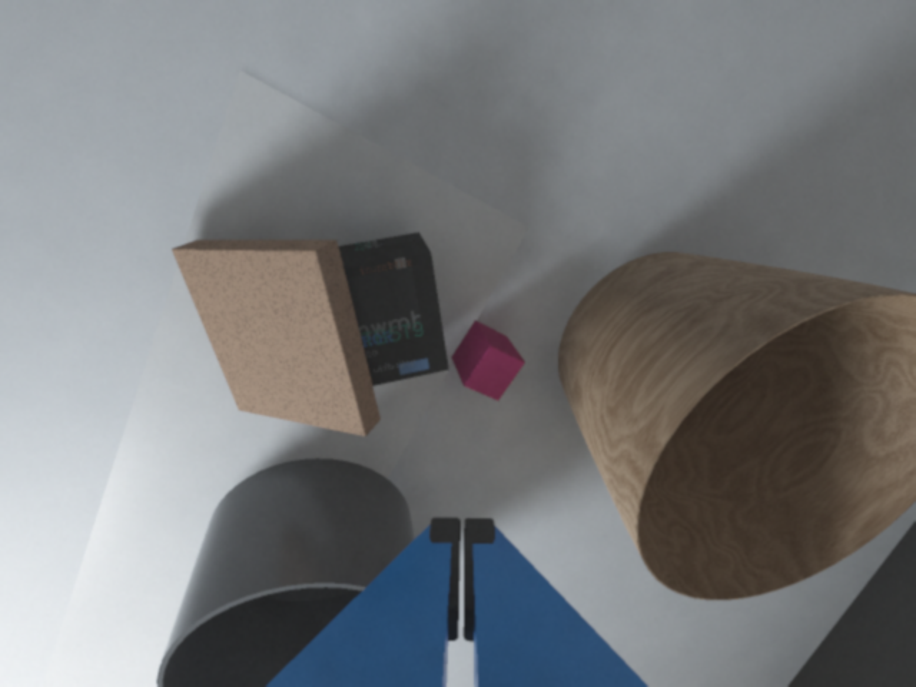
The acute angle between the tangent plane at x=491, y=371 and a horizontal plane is 0°.
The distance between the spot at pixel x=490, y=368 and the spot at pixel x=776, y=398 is 253 mm.
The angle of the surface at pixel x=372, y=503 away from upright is 1°.
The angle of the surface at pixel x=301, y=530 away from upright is 1°.
